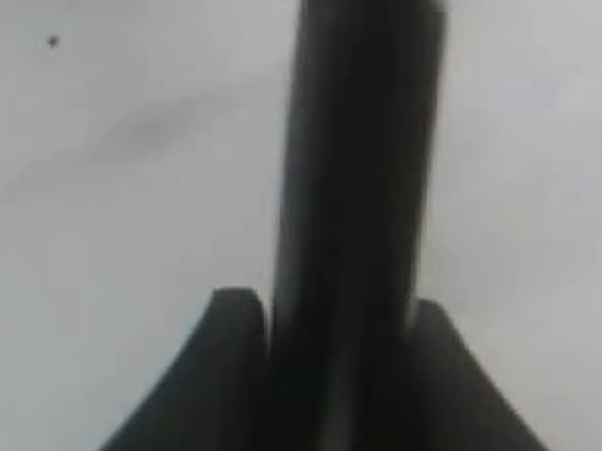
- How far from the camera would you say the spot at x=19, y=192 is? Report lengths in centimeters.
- Looks like 14.2 cm.
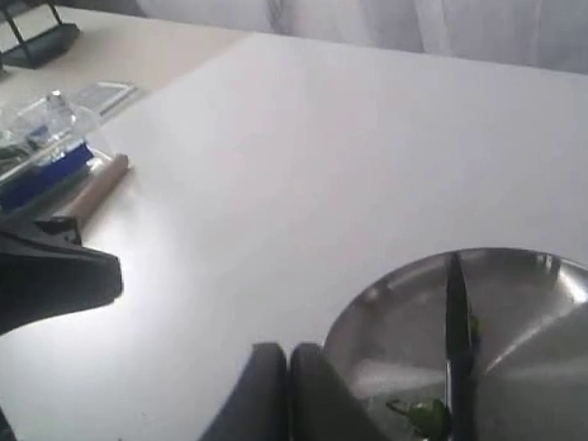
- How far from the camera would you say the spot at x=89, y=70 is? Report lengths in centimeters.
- Looks like 135.2 cm.
